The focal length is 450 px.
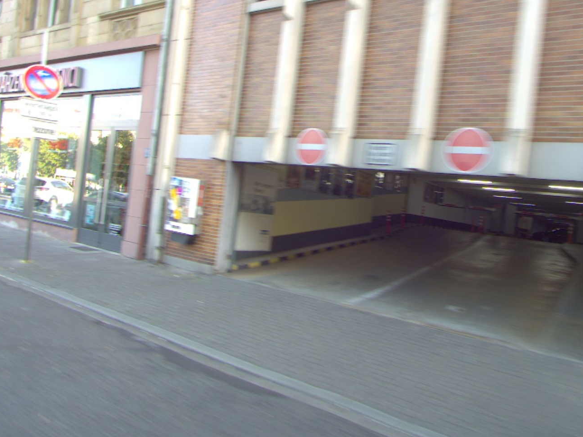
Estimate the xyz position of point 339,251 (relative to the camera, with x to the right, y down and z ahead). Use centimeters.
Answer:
(130, 85, 1191)

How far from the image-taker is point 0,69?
553 inches

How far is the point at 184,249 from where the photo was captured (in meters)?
9.12

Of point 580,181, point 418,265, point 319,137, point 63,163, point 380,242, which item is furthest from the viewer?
point 63,163

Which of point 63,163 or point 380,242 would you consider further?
point 63,163

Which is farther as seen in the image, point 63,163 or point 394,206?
point 394,206

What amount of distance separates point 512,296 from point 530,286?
1.04m

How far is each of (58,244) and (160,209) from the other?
3.30m

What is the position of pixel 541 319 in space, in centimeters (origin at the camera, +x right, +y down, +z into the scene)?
(394, 154, 667)

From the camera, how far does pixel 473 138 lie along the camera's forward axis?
580 cm

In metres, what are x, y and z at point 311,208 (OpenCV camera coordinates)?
(0.53, -0.25, 11.68)

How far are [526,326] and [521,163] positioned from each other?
2578 mm

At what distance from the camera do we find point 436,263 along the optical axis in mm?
10647

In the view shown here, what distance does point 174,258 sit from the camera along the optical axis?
9275mm

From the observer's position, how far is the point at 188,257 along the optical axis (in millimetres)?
9029

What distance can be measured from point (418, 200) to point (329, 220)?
346 inches

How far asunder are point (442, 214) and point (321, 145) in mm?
16860

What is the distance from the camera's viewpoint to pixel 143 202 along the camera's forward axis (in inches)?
390

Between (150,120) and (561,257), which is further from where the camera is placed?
(561,257)

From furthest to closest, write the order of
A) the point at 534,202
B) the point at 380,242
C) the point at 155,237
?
the point at 534,202 > the point at 380,242 > the point at 155,237

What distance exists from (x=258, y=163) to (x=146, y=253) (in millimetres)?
3340

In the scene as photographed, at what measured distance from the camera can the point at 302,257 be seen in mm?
10870

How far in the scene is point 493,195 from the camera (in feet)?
77.5
